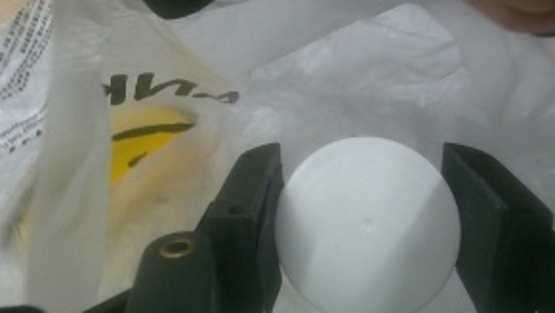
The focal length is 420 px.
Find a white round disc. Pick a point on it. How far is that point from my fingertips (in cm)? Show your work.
Where the fingertips would meet: pixel (357, 178), depth ≈ 11.4 cm
White round disc: pixel (369, 220), depth ≈ 7.9 cm
Ahead = object depth - fingertip depth = 7.9 - 11.4 = -3.5 cm
Right of the fingertips ≈ -0.1 cm
Down from the fingertips ≈ 0.6 cm
Total distance = √(ahead² + right² + down²) = √((-3.5)² + (-0.1)² + 0.6²) = 3.6 cm
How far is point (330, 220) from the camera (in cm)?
8.0
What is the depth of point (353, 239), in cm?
7.9
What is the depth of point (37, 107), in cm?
27.2
